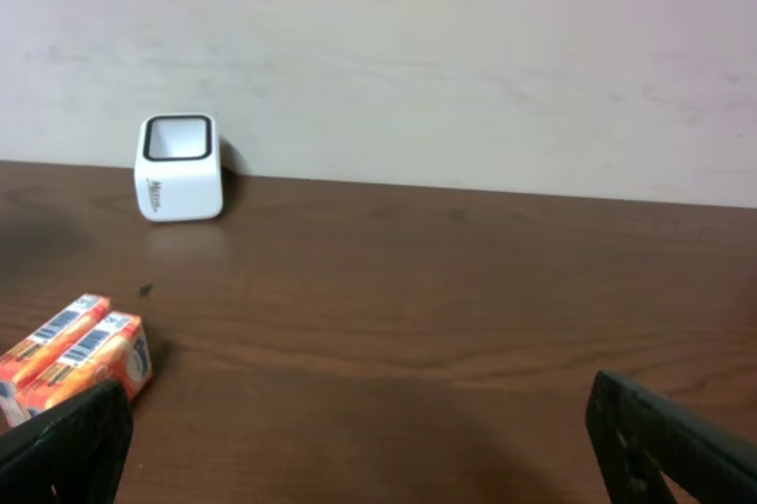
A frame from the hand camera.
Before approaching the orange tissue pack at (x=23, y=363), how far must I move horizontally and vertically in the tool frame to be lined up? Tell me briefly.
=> Shift 18.1 centimeters to the left and 8.8 centimeters down.
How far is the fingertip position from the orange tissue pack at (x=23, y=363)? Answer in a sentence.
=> Measured at the fingertips, my distance to the orange tissue pack at (x=23, y=363) is 23.7 centimeters.
